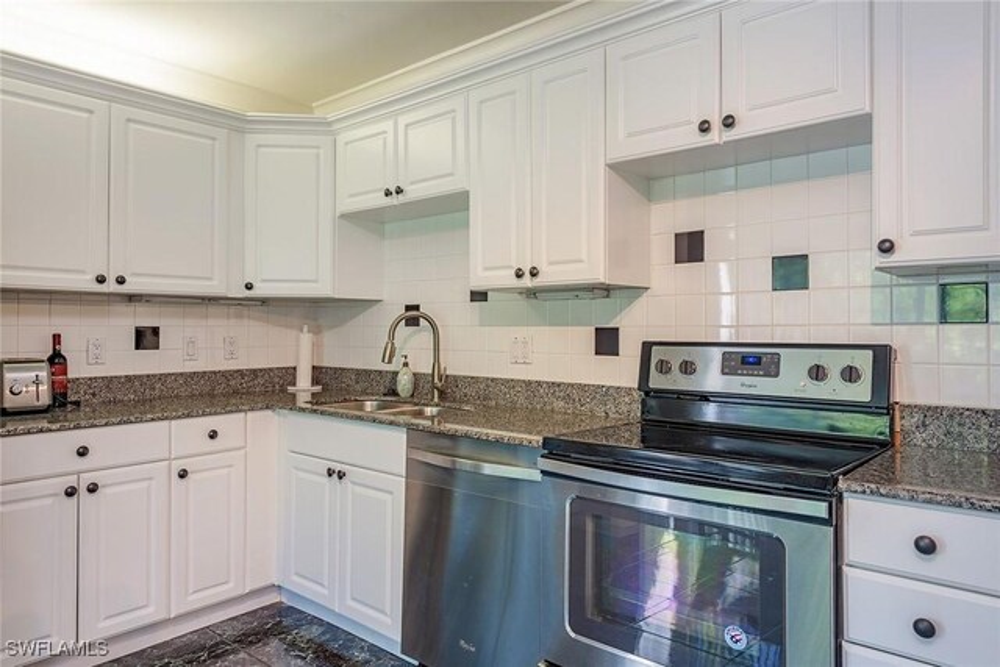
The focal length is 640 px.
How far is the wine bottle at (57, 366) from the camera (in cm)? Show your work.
Opposite edges: (54, 333), (62, 407)
Real span ≈ 29.8 cm
Span in the image = √((62 - 54)² + (407 - 333)²) = 74 px
Depth = focal length × real span / span in the image = 640 × 29.8 / 74 = 257.7 cm
